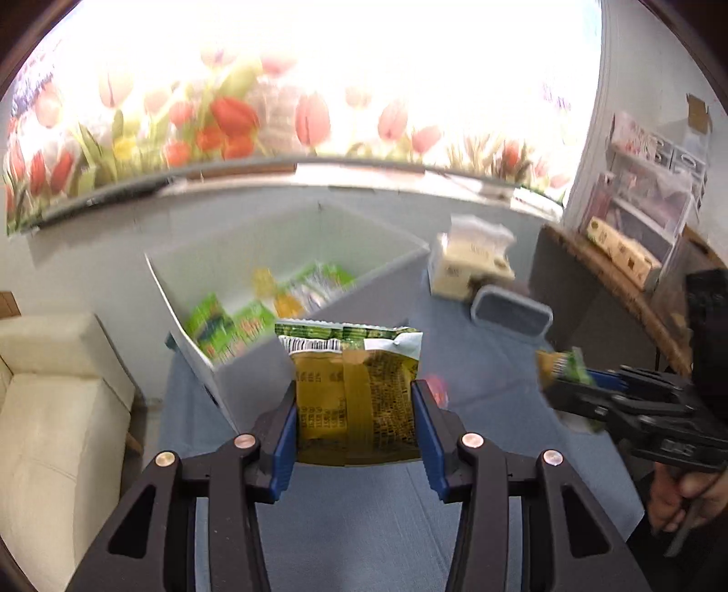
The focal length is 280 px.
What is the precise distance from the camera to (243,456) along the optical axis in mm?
70

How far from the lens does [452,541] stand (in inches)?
7.11

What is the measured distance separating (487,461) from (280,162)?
1.571 ft

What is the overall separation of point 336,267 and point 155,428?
0.879m

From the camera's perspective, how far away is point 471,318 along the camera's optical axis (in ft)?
1.420

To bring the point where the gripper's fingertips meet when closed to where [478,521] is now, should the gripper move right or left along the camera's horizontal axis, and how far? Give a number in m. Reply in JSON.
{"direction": "right", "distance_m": 0.027}

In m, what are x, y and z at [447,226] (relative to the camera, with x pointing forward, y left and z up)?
(0.590, -0.199, 0.198)

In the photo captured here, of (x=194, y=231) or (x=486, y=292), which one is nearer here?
(x=486, y=292)

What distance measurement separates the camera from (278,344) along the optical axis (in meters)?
0.201

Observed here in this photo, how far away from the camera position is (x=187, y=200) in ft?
1.378

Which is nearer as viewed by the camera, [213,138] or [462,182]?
[213,138]

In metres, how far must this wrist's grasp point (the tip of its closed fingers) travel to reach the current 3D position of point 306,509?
0.158

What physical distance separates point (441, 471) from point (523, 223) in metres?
0.756

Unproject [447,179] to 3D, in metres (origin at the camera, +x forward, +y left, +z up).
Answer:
(0.676, -0.241, 0.368)

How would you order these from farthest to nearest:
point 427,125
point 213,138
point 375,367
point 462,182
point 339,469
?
point 462,182 → point 427,125 → point 213,138 → point 339,469 → point 375,367

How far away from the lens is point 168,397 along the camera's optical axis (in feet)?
0.830

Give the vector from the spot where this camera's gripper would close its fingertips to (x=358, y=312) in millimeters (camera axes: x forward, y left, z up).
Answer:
(145, 0, 37)

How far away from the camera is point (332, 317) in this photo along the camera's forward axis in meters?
0.241

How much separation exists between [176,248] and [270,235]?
0.145m

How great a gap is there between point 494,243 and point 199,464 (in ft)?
1.582

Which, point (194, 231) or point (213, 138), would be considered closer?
point (213, 138)

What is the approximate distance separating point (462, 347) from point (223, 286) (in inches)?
13.80

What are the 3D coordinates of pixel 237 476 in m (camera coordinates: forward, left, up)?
(0.062, 0.033, -0.044)

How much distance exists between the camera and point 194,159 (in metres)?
0.347

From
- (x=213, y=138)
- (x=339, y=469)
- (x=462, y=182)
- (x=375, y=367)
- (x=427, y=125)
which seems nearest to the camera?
(x=375, y=367)

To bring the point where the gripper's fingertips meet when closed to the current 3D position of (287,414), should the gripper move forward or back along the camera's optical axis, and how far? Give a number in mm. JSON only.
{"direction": "back", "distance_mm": 36}

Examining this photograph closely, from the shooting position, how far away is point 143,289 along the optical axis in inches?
19.62
